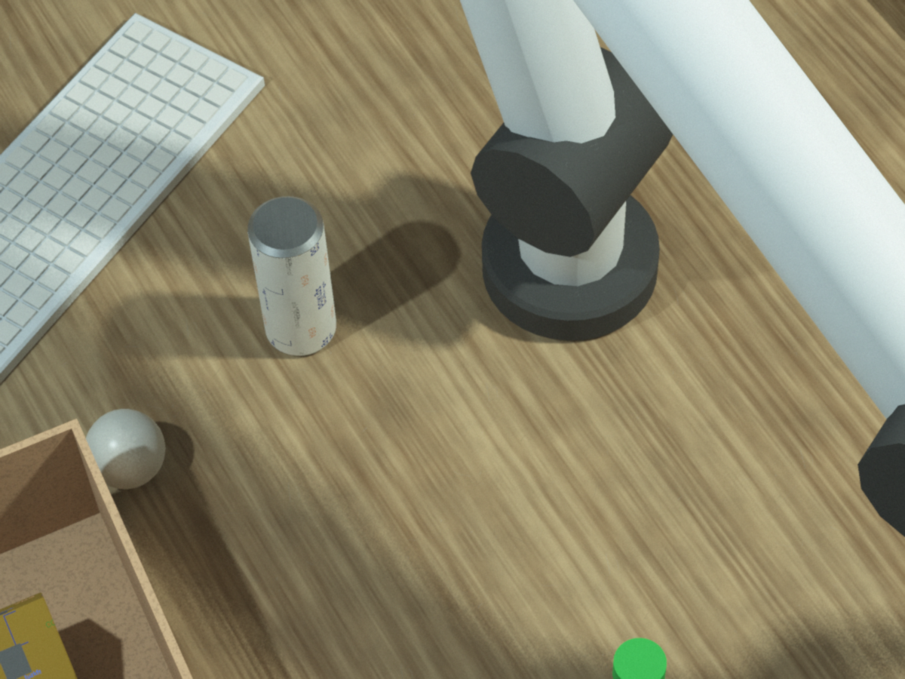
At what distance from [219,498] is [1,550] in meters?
0.156

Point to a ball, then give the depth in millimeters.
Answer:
[127,447], 1532 millimeters

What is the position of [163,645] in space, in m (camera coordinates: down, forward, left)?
(0.199, 1.434, 0.188)

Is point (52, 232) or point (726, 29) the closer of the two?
point (726, 29)

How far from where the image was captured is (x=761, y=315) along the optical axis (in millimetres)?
1642

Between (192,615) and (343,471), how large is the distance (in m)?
0.151

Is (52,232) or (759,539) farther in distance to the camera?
(52,232)

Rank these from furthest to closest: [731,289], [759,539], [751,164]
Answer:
1. [731,289]
2. [759,539]
3. [751,164]

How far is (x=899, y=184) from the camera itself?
170.4 cm

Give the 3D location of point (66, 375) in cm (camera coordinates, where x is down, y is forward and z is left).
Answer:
(2.6, 162.9, 28.5)

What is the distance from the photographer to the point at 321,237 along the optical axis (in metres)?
1.534

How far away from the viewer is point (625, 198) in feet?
5.046

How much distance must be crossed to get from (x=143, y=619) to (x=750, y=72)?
1.955 feet

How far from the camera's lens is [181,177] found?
1.722 m

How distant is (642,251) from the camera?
163.3cm

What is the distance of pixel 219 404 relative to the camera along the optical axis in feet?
5.289

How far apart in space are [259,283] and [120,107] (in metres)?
0.260

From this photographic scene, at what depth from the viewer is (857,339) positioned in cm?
118.7
